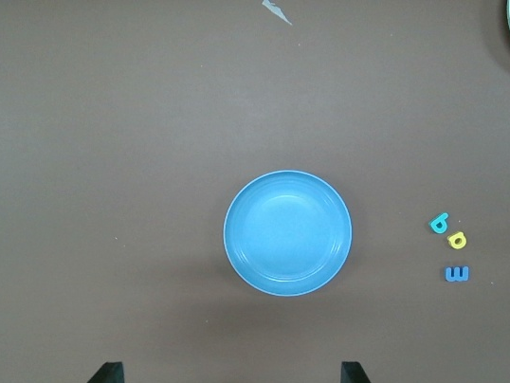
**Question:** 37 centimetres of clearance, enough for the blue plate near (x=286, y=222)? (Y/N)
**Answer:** Y

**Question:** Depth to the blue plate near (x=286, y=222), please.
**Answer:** 58.4 centimetres from the camera.

